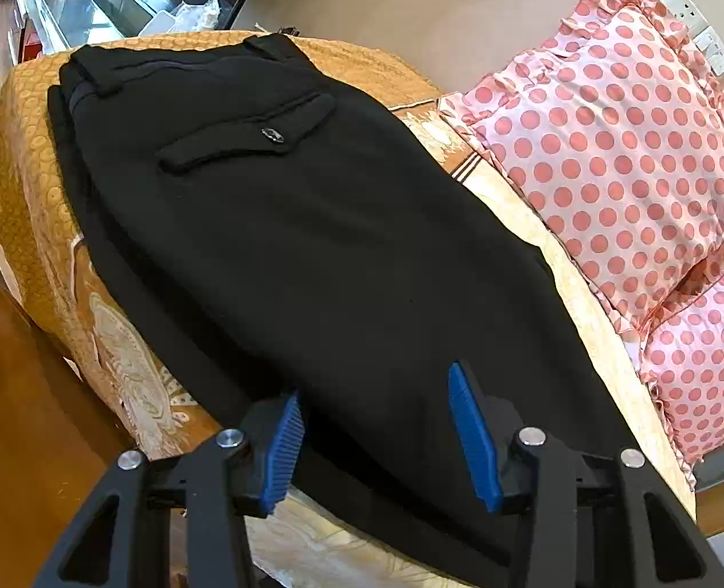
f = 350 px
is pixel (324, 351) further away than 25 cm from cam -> no
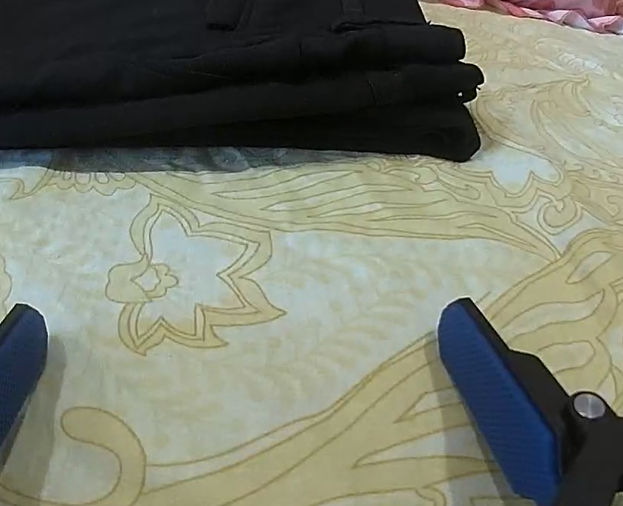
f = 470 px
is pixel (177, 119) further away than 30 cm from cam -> no
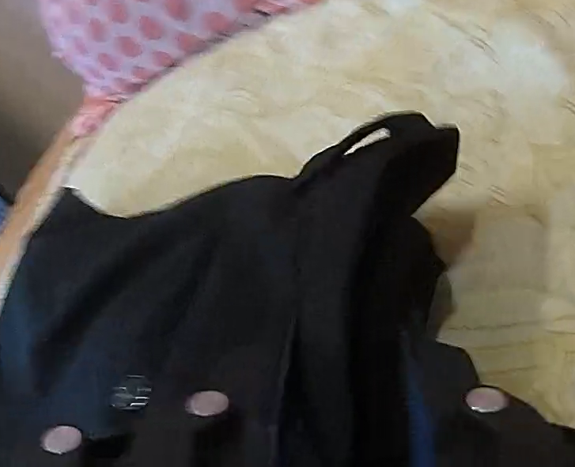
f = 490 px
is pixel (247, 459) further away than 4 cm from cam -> yes
